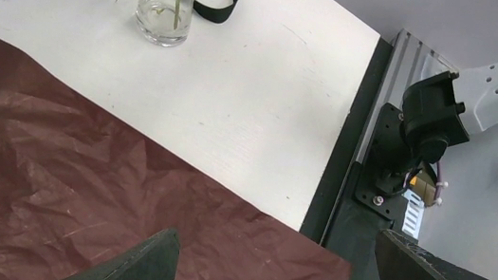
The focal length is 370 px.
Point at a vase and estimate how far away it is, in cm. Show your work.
Location: (169, 4)
Edges: (138, 0), (192, 4)
Span in pixels = sqrt((192 - 138)^2 + (4 - 0)^2) = 54 px
Physical span: about 6.5 cm
Distance from the camera = focal length * physical span / span in pixels = 370 * 6.5 / 54 = 44.5 cm
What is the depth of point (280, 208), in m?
0.46
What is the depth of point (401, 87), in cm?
64.6
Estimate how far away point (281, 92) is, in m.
0.53
